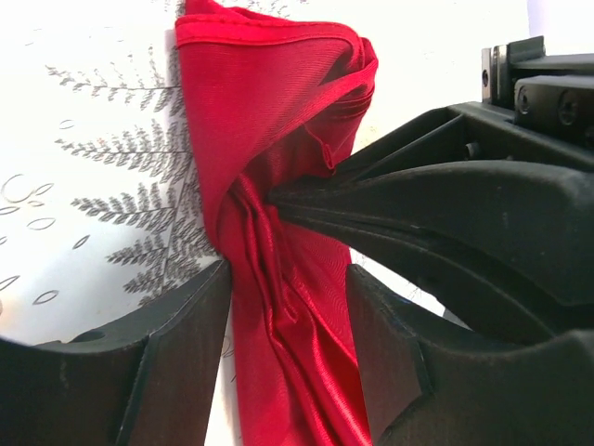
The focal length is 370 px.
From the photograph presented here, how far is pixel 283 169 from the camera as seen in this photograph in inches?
5.85

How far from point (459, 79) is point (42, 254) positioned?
0.34 m

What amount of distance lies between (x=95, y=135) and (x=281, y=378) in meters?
0.12

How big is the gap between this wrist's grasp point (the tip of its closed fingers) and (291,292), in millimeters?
17

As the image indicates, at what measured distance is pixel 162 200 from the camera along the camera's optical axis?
0.13m

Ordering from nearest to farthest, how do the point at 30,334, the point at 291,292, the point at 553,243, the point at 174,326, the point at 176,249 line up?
the point at 553,243 → the point at 174,326 → the point at 30,334 → the point at 176,249 → the point at 291,292

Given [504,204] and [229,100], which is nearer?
[504,204]

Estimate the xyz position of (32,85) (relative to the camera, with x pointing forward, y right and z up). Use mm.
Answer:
(96, -69, 38)

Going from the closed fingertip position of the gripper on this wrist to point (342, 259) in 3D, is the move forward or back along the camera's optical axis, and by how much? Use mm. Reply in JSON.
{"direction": "forward", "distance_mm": 28}

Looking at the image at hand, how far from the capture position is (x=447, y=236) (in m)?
0.09

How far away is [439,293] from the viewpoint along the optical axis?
10.1cm

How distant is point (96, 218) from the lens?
11.3 cm

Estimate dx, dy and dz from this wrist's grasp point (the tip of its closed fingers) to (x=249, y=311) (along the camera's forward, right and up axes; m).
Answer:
(0.005, -0.016, -0.018)

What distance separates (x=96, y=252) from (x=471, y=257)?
0.11 m

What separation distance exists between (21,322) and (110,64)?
80 mm

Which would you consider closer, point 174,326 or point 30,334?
point 174,326

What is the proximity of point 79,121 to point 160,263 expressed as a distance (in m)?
0.05

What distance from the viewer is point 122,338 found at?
0.234ft

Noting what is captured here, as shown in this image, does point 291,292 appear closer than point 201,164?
No

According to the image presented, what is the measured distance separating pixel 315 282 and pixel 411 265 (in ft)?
0.22

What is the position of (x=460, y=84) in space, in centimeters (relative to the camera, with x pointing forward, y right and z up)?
(32.6, 15.4, 12.8)

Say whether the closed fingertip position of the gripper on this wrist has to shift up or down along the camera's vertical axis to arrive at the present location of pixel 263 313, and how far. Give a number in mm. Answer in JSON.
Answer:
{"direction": "down", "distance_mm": 19}

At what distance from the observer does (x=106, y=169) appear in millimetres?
113

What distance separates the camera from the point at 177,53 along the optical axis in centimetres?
12.5

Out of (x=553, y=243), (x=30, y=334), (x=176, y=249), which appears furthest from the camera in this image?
(x=176, y=249)

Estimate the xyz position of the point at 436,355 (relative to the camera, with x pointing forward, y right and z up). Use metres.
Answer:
(0.059, 0.024, -0.021)

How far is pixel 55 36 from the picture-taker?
0.324 ft
